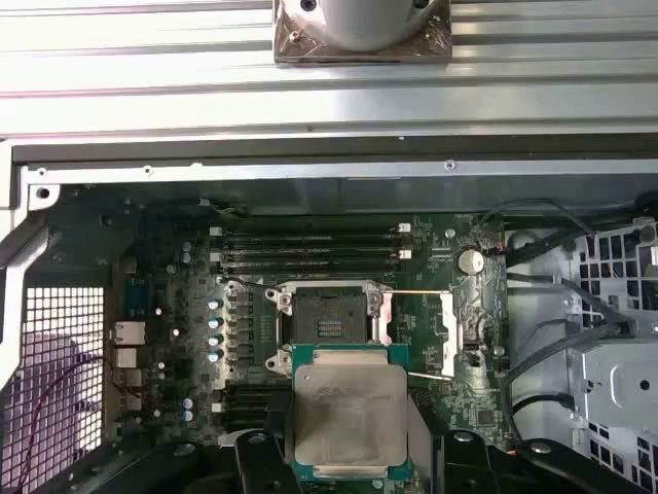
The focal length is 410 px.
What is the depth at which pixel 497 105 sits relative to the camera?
1.182ft

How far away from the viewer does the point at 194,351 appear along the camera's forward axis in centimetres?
32.6

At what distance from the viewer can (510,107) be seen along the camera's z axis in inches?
14.16

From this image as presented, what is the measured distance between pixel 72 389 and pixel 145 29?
315 millimetres

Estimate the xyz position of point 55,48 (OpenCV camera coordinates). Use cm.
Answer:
(-24.9, -18.6, 36.9)

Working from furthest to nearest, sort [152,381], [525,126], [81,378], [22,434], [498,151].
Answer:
[525,126], [152,381], [81,378], [22,434], [498,151]

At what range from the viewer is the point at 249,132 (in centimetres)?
36.3

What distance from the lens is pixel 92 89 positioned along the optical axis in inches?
14.47

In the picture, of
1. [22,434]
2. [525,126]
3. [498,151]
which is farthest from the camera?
[525,126]

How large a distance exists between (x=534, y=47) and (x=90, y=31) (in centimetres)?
40.6

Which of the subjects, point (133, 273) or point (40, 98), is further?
point (40, 98)

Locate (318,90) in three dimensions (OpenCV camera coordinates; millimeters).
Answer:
(-7, -146, 367)

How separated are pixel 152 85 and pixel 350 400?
34.2cm

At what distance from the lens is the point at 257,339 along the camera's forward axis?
32.6 cm

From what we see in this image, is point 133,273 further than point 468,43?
No

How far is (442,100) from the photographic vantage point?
1.191 ft

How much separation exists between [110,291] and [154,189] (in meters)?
0.099

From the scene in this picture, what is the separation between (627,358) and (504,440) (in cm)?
12.1

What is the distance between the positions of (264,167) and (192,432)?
240mm

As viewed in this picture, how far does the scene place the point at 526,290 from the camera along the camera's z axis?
13.36 inches

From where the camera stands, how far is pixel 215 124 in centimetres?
36.5

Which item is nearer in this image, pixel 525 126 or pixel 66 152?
pixel 66 152

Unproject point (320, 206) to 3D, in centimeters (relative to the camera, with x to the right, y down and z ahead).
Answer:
(-0.5, -3.4, 30.4)
